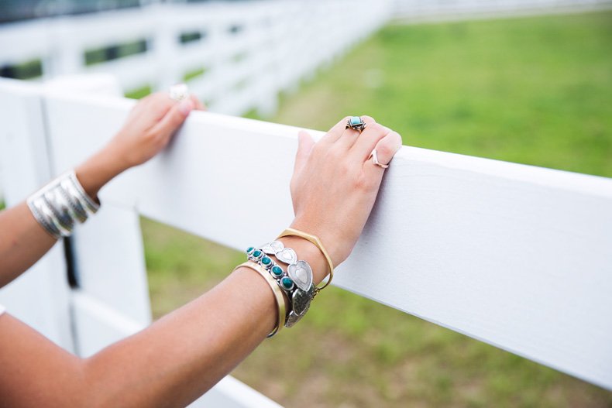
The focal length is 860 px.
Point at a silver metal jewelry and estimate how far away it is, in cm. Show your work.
Pixel: (297, 277)
Edge pixels: (280, 241), (304, 313)
Size in pixels = sqrt((304 - 280)^2 + (313 - 241)^2) = 76 px
Actual size: about 5.7 cm
Distance = focal length * actual size / size in pixels = 860 * 5.7 / 76 = 64.5 cm
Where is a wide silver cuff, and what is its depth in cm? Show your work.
Pixel: (62, 205)
Edge pixels: (36, 218), (86, 193)
Size in pixels = sqrt((86 - 36)^2 + (218 - 193)^2) = 56 px
Actual size: about 5.7 cm
Distance = focal length * actual size / size in pixels = 860 * 5.7 / 56 = 87.5 cm
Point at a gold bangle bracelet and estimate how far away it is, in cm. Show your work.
Pixel: (274, 290)
Edge pixels: (254, 262), (284, 324)
Size in pixels = sqrt((284 - 254)^2 + (324 - 262)^2) = 69 px
Actual size: about 5.1 cm
Distance = focal length * actual size / size in pixels = 860 * 5.1 / 69 = 63.6 cm
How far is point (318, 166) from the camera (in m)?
0.68
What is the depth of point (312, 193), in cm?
67.7
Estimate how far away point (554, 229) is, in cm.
59.0
